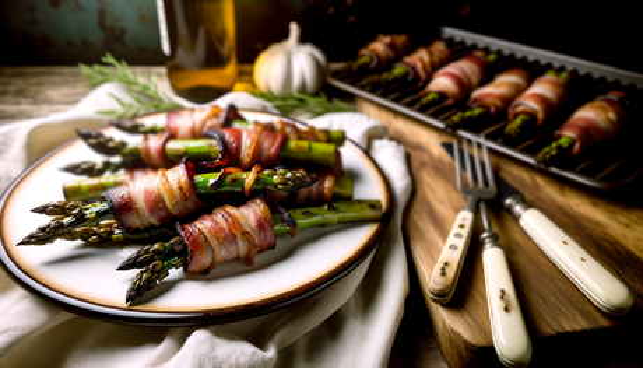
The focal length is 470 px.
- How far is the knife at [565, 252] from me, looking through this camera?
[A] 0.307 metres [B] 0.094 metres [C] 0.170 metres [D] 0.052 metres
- [A]
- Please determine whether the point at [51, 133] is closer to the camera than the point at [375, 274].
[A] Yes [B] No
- [B]
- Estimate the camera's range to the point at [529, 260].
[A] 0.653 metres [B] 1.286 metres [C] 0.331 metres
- [C]
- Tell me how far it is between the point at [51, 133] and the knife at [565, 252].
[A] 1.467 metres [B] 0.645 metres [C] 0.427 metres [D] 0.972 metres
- [C]
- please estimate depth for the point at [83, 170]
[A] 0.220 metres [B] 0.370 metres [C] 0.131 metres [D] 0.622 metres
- [B]
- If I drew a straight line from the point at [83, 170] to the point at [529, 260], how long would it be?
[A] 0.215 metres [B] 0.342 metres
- [B]
